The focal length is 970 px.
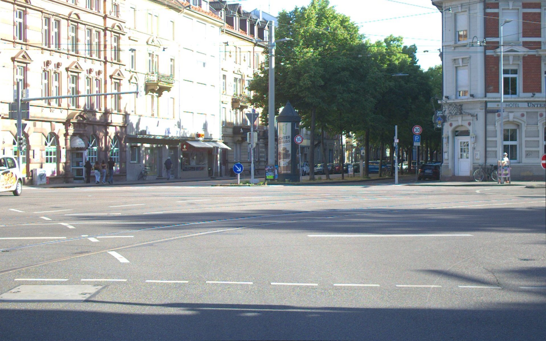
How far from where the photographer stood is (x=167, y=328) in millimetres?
8244

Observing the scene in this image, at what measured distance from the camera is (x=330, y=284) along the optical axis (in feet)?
36.3

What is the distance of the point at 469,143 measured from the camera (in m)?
59.2

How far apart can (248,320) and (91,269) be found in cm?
383

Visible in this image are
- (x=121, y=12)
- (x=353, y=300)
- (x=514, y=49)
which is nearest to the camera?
(x=353, y=300)

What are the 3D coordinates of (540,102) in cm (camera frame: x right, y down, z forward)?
(1584, -378, 5730)

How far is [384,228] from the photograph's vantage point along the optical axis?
18689 millimetres

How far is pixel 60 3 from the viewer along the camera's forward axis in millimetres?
65814

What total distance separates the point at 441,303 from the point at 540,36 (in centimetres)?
5063

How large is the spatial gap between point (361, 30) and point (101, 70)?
62.8 ft

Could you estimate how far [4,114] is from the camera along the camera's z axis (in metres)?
57.9

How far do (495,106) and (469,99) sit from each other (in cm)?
173

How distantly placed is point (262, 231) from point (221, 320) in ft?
29.7

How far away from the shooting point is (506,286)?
442 inches

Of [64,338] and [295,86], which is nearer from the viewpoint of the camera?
[64,338]

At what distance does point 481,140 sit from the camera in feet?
189

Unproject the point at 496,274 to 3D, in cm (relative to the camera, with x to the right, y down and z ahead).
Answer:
(283, 133, 1222)

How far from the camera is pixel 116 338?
7781mm

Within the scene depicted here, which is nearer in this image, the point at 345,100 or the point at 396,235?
the point at 396,235

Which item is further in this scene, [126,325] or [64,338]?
[126,325]

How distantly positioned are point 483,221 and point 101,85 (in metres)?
54.4

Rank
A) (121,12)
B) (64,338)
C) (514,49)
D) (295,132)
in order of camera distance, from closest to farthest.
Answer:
1. (64,338)
2. (514,49)
3. (295,132)
4. (121,12)

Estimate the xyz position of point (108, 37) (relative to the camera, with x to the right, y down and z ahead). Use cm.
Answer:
(-1217, -967, 7296)
